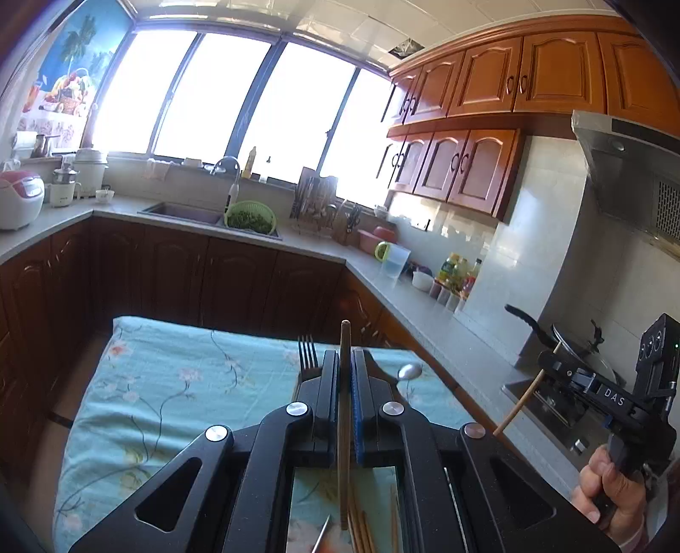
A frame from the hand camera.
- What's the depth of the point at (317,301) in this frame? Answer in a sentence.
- From where the picture was taken, the point at (317,301) is about 1411 mm away.
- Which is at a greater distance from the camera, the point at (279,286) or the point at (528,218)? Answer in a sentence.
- Of the pair the point at (279,286) and the point at (528,218), the one farther out is the point at (279,286).
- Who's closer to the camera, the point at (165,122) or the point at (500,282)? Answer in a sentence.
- Of the point at (165,122) and the point at (500,282), the one in front from the camera's view is the point at (500,282).
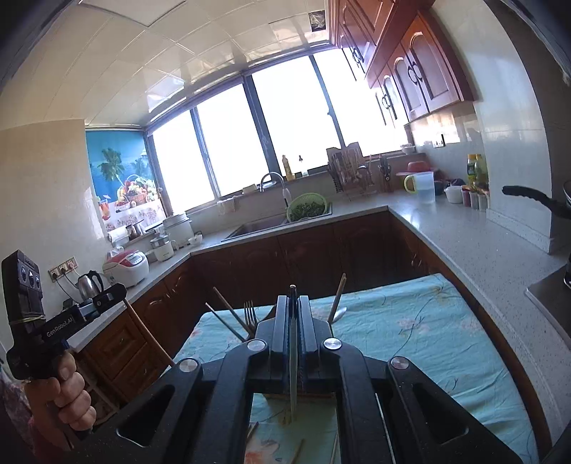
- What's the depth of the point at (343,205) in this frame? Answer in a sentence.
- From where the picture was taken, the point at (343,205) is about 1286 mm away.
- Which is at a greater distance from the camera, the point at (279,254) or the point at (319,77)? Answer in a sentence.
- Of the pair the point at (279,254) and the point at (319,77), the one farther out is the point at (319,77).
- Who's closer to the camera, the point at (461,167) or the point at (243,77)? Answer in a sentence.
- Of the point at (461,167) and the point at (243,77), the one in front from the camera's view is the point at (461,167).
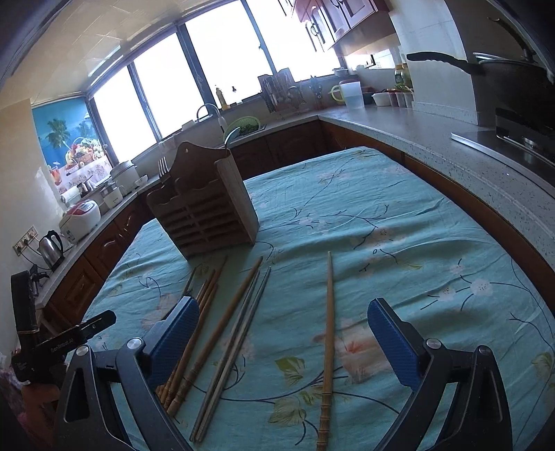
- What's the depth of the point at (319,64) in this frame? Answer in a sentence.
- From where the picture was taken, the point at (319,64) is about 1410 mm away.
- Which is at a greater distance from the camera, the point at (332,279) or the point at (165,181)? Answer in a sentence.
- Of the pair the point at (332,279) and the point at (165,181), the one farther out is the point at (165,181).
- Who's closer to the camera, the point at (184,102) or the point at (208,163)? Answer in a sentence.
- Of the point at (184,102) and the point at (208,163), the one in front from the camera's view is the point at (208,163).
